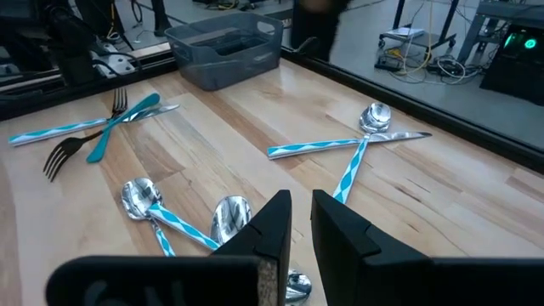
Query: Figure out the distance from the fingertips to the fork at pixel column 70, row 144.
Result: 37.4 cm
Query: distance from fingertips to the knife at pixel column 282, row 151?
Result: 23.6 cm
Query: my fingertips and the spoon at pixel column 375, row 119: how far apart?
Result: 31.0 cm
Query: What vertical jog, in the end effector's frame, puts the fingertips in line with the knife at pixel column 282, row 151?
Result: down: 6.3 cm
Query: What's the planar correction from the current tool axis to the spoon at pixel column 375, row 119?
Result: right: 12.7 cm and down: 3.5 cm
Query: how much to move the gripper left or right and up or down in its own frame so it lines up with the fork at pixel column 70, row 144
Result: left: 28.0 cm and down: 5.9 cm
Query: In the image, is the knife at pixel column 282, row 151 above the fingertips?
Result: yes
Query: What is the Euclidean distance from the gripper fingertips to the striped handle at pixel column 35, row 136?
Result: 44.9 cm
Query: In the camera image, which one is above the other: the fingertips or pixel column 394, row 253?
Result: the fingertips
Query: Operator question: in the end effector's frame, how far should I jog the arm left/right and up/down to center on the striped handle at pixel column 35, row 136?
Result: left: 35.3 cm and down: 5.7 cm
